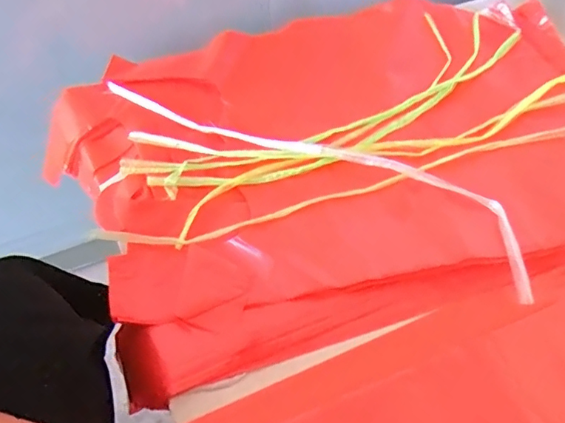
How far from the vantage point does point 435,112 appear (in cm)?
55.0

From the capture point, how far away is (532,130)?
538 mm

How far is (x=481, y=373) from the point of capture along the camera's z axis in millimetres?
428

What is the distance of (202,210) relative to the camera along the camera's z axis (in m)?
0.482

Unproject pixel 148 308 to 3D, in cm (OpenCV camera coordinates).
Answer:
(-11.2, 8.1, 43.1)

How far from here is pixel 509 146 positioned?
0.533 m

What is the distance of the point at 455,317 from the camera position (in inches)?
17.91

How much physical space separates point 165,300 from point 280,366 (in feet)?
0.364

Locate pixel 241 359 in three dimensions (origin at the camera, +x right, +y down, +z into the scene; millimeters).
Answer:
(-34, 122, 427)

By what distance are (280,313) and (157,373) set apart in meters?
0.111

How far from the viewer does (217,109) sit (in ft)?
1.850

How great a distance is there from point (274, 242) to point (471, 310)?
0.185 meters

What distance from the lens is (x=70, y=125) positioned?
546 millimetres

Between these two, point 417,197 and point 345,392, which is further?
point 417,197

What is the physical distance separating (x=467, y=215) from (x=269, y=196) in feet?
0.620

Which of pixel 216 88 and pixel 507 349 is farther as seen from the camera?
pixel 216 88

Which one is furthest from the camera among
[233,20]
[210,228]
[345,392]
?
[233,20]

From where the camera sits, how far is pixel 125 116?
1.776 ft

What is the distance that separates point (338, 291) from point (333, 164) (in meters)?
0.130

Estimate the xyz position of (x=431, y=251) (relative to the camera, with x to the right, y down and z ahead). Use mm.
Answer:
(136, 37, 472)

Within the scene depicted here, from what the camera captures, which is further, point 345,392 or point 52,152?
point 52,152

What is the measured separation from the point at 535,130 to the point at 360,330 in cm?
28.5

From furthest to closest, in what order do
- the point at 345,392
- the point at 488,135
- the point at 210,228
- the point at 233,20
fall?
the point at 233,20 → the point at 488,135 → the point at 210,228 → the point at 345,392
